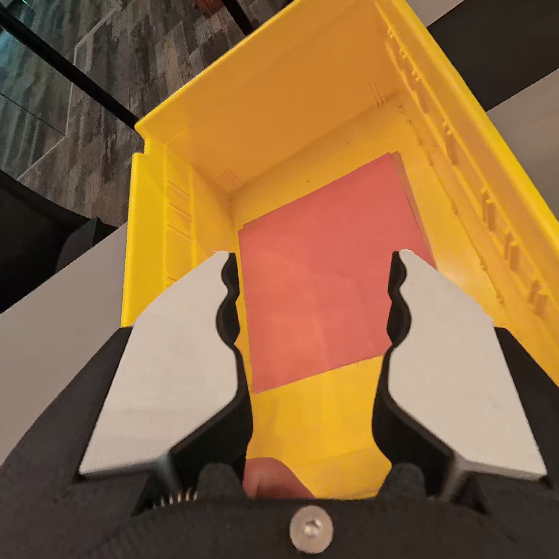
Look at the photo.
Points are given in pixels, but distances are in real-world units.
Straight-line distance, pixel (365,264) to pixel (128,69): 297.3 centimeters.
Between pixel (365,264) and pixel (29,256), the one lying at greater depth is pixel (29,256).
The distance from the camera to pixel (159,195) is 28.9 centimeters.
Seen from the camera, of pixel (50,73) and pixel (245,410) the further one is pixel (50,73).
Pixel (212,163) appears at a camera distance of 34.2 centimeters.
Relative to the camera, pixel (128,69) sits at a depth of 261.5 centimeters.
